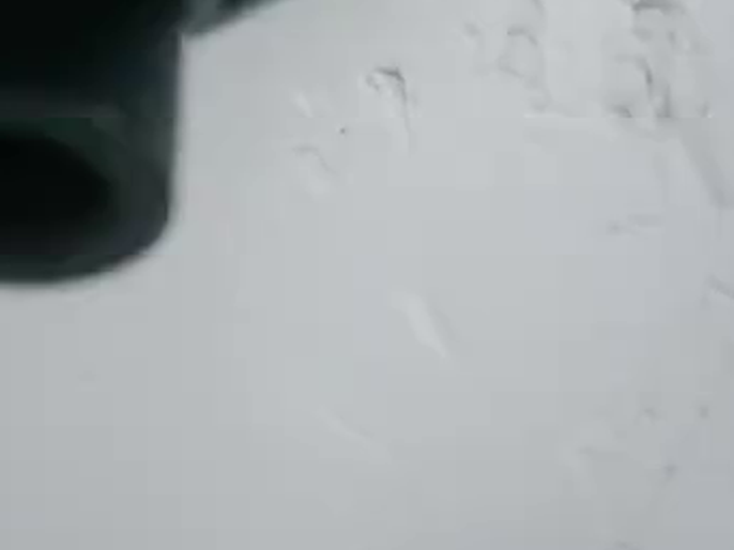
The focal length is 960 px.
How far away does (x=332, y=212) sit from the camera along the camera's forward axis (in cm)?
23.9

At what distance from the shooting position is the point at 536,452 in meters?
0.248

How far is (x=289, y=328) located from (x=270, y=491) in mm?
40

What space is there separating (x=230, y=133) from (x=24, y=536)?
0.111 metres

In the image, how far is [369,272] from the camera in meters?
0.241

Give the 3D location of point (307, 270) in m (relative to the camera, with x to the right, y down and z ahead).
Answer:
(-0.015, -0.001, 0.239)

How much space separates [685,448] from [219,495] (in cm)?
11.5

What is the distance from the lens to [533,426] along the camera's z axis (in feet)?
0.812

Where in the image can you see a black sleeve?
[5, 123]

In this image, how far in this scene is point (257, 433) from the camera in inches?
9.48

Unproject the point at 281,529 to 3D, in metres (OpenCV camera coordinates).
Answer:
(-0.021, 0.062, 0.243)

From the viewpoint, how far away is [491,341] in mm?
245

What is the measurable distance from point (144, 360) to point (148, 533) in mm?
42

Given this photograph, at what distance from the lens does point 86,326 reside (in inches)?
9.27

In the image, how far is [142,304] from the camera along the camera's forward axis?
9.31 inches
